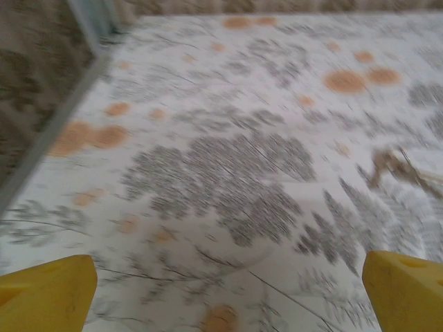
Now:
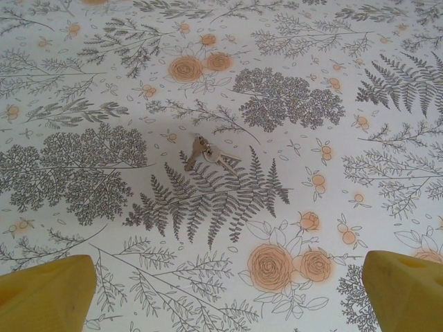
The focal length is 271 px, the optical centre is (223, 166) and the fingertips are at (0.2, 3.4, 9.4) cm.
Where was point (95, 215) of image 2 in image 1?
[255, 235]
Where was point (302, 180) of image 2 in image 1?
out of view
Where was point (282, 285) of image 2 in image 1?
out of view
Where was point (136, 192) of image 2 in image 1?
[308, 212]
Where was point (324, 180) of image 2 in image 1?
out of view
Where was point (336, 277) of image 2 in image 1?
out of view
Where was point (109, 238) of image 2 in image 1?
[277, 268]
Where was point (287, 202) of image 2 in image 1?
out of view
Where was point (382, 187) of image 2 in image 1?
out of view
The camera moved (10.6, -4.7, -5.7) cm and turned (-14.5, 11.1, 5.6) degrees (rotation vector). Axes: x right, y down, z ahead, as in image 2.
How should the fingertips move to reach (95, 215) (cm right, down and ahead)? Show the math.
In image 1: (255, 235)
Lens distortion: small
Without the rotation = (255, 235) rotated by (14.5, -11.1, -5.6) degrees = (205, 164)
Parallax in x = 205 − 95 = 110 px
Pixels from centre = 205 − 223 = -18 px
Depth = (focal length × move right − pixels from centre × move ahead) ÷ parallax = (271 × 10.6 − (-18) × (-5.7)) ÷ 110 = (2872.6 − 102.6) ÷ 110 = 2770 ÷ 110 = 25.2 cm
Right of the camera ≈ -12.1 cm
Down from the camera ≈ 4.6 cm
From the fingertips = (right, down, depth) − fingertips = (-12.1, 4.6, 25.2) − (0.2, 3.4, 9.4) = (-12.3, 1.2, 15.8) cm
Would the fingertips close on that exact spot? no
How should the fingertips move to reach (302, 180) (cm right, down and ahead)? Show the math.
In image 1: out of view, so can't triangulate
Depth ≈ 27.3 cm
Right of the camera = (x − centre x) × depth ÷ focal length = (302 − 223) × 27.3 ÷ 271 = 8.0 cm
Down from the camera = (y − centre y) × depth ÷ focal length = (180 − 166) × 27.3 ÷ 271 = 1.4 cm
From the fingertips = (right, down, depth) − fingertips = (8.0, 1.4, 27.3) − (0.2, 3.4, 9.4) = (7.8, -2.0, 17.9) cm
Would the fingertips close on that exact spot? no
